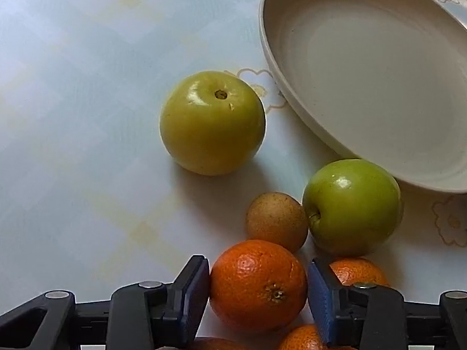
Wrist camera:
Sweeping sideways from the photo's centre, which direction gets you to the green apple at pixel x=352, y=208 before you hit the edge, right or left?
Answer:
right
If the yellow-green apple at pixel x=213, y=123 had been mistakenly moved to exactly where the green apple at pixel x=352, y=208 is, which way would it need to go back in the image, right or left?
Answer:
left
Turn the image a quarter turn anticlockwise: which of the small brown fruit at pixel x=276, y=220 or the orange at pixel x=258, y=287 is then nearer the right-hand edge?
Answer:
the orange
